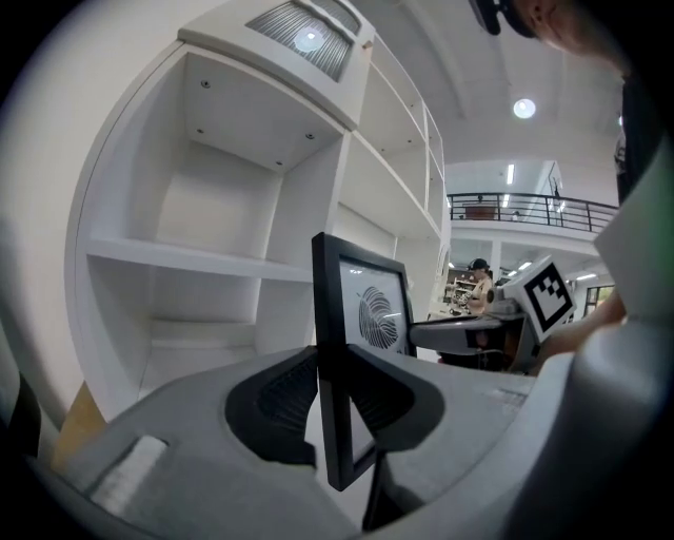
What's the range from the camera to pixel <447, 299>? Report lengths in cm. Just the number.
179.1

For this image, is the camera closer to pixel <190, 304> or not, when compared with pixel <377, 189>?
Yes.

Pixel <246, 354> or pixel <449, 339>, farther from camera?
pixel <246, 354>

